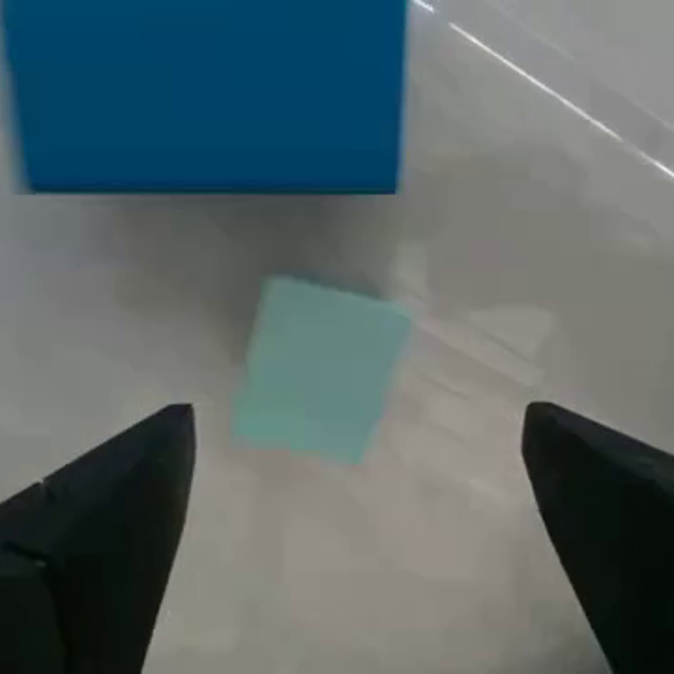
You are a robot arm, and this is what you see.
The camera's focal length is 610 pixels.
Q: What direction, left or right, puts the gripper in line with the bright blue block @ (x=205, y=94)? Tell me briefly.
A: That's left.
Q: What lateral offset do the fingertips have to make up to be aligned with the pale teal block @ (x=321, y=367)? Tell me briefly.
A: From here, 0.9 cm to the left.
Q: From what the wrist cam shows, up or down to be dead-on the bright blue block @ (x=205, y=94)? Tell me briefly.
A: It's up.
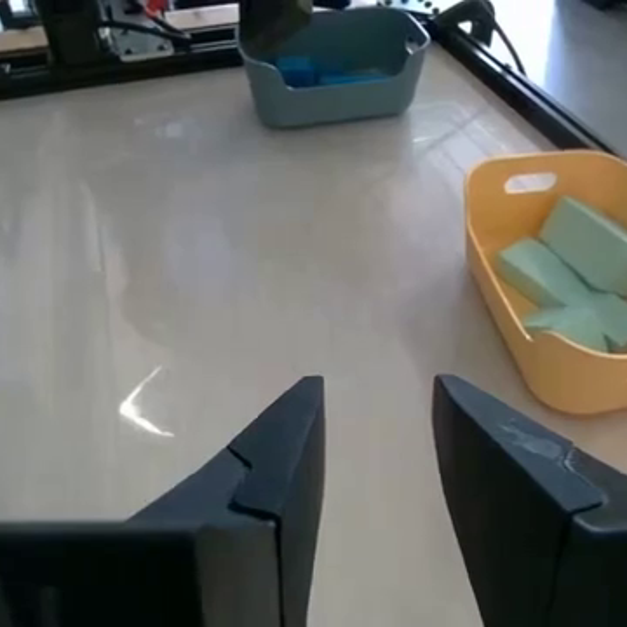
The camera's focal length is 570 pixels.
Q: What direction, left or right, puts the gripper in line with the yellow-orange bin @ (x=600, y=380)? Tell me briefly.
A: That's right.
